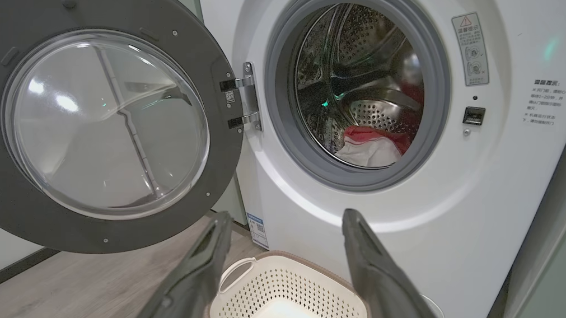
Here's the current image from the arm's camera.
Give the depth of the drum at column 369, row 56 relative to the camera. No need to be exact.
72 centimeters
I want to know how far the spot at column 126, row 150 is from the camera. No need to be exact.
46 centimeters
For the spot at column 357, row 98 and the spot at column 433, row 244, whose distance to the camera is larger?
the spot at column 357, row 98
